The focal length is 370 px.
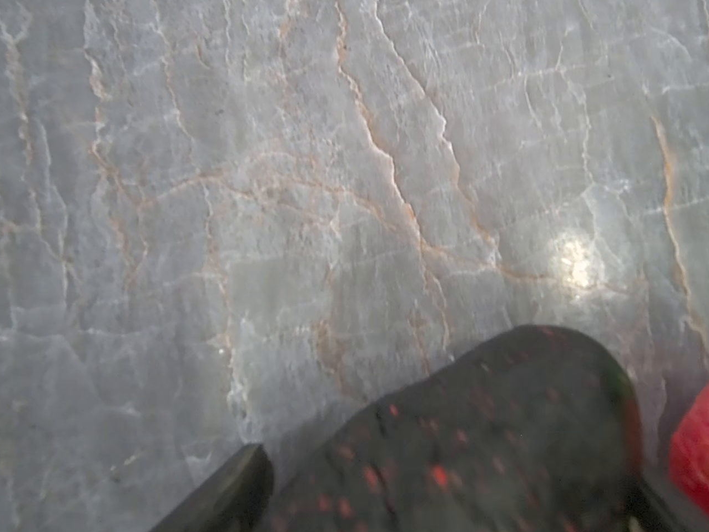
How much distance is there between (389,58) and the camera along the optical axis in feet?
0.41

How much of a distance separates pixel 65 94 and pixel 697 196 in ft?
0.67

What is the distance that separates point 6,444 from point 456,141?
145 mm

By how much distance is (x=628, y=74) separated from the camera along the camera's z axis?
0.379 ft

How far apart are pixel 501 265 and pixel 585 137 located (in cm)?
5.2

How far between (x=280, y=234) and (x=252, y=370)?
0.121 feet

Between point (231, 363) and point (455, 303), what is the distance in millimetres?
65

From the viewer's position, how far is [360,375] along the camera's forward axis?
0.360 ft

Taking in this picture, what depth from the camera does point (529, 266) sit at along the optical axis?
0.11m

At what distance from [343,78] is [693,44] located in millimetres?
130

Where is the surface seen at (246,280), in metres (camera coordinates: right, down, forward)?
(-0.030, 0.004, 0.117)

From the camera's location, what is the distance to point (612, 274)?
106mm

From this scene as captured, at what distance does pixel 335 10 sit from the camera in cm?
12.9

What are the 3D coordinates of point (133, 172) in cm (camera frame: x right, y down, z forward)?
(-6.4, -2.6, 12.5)

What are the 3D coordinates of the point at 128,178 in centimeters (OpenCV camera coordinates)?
(-6.5, -2.5, 12.5)

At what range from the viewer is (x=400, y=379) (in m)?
0.11

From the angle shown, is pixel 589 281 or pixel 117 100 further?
pixel 117 100

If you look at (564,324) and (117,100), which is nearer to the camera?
(564,324)

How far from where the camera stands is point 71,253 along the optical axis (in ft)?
0.40

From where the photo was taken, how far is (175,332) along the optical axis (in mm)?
117
